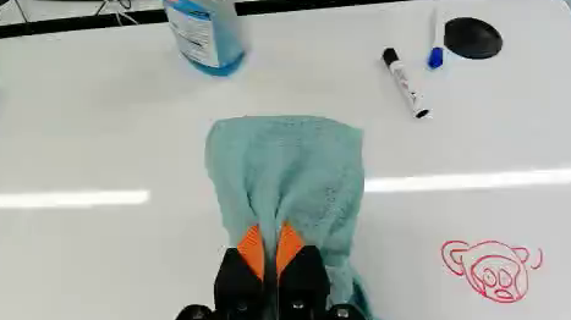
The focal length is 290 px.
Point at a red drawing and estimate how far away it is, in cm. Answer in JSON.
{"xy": [495, 271], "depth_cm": 30.6}
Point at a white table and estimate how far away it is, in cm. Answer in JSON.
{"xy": [87, 299], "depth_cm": 31.4}
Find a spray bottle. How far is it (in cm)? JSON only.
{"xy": [197, 26], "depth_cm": 36.2}
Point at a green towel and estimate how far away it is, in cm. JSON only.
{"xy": [287, 171], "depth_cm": 15.5}
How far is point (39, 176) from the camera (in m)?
0.379
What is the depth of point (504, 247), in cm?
31.6
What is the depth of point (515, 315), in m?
0.288
